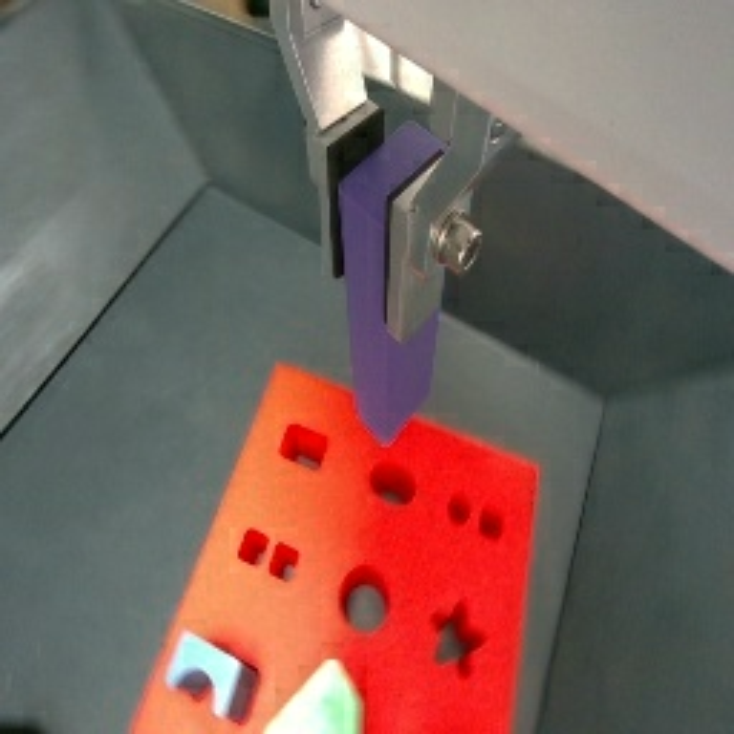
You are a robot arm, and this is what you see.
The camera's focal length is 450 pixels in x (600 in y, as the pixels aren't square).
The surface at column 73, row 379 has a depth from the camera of 44.6cm.
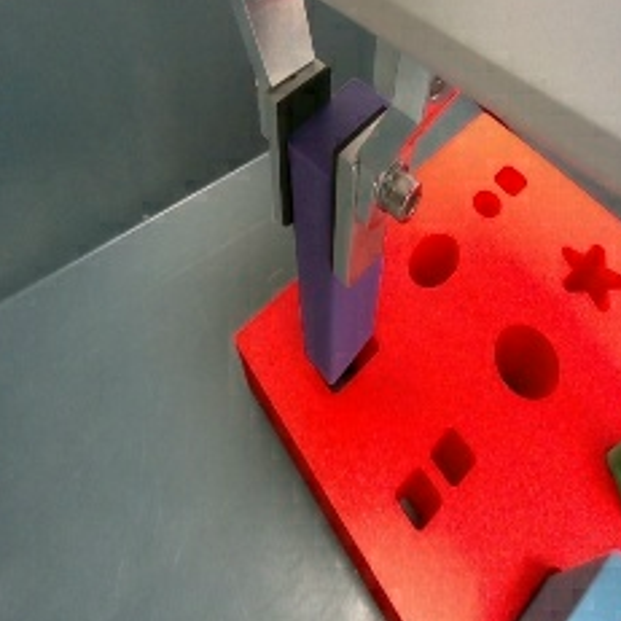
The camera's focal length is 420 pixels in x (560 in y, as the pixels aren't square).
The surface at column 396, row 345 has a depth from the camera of 24.2cm.
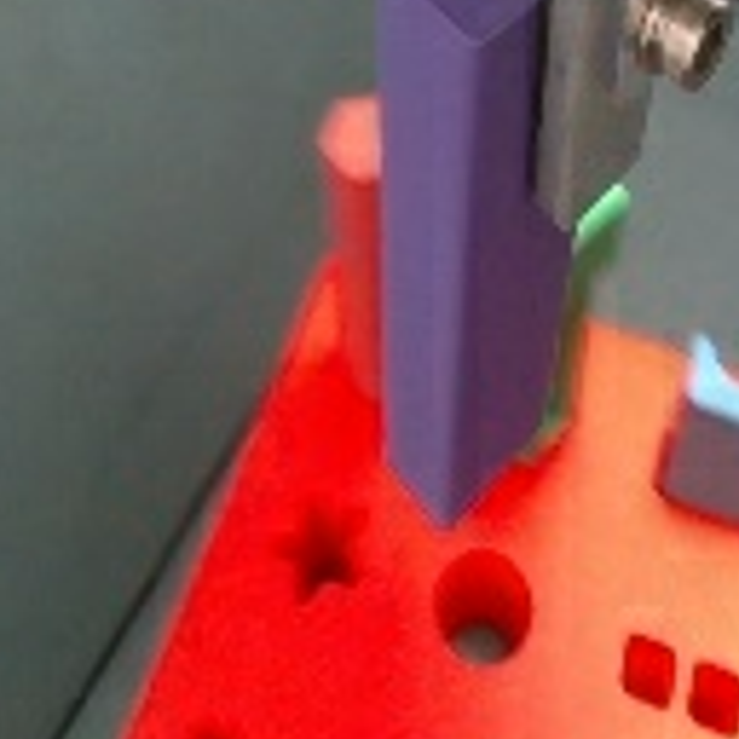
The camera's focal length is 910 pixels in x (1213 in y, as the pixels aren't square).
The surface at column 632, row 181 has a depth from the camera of 50.2cm.
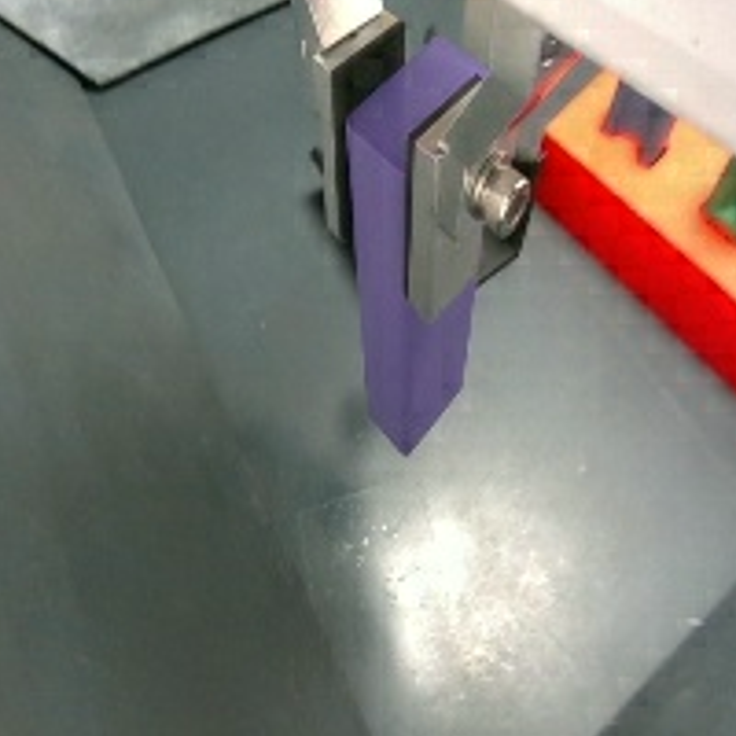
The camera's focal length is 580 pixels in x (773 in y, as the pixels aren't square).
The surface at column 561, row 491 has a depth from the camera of 35.2cm.
